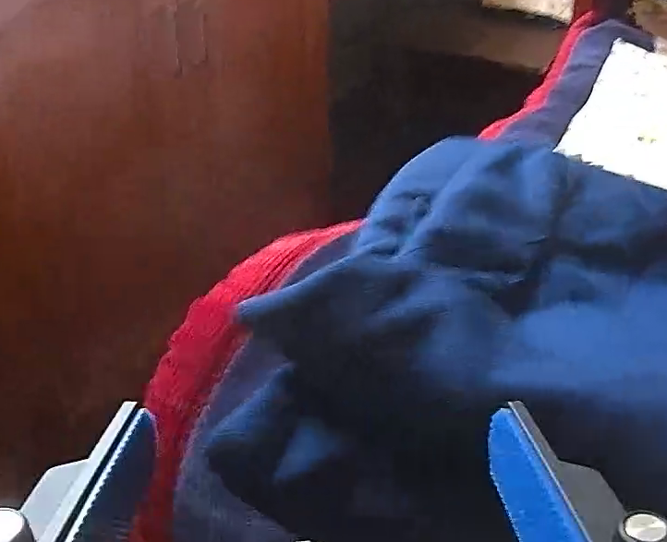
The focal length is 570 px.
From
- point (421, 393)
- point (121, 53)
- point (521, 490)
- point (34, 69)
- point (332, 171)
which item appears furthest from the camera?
point (332, 171)

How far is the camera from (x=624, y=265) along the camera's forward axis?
0.942 feet

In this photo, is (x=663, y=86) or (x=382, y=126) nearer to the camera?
(x=663, y=86)

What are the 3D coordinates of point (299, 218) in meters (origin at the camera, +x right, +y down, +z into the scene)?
(-0.069, -0.107, 1.154)

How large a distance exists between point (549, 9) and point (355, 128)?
27.11 inches

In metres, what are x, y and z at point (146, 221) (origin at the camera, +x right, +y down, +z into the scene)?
(-0.270, -0.072, 0.789)

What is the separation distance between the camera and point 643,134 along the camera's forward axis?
62.7cm

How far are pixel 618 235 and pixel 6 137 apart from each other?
60.4 cm

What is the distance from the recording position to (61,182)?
2.102 ft

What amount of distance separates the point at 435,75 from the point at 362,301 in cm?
114.0

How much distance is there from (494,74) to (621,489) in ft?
3.653

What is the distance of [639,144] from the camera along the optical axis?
59.9 cm

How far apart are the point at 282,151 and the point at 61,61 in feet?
1.653

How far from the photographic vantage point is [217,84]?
0.836m

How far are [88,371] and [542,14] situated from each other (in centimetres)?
142.4

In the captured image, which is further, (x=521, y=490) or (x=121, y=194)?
(x=121, y=194)

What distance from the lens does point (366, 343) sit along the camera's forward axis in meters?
0.167

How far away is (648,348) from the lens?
0.206 meters

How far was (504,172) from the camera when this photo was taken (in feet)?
1.037

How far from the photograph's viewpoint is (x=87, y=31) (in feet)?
1.966

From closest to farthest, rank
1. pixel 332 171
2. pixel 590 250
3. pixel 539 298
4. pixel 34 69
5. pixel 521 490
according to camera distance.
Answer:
1. pixel 521 490
2. pixel 539 298
3. pixel 590 250
4. pixel 34 69
5. pixel 332 171

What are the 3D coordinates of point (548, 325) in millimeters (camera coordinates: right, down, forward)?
(91, 23, 228)

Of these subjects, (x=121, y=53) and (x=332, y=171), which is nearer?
(x=121, y=53)
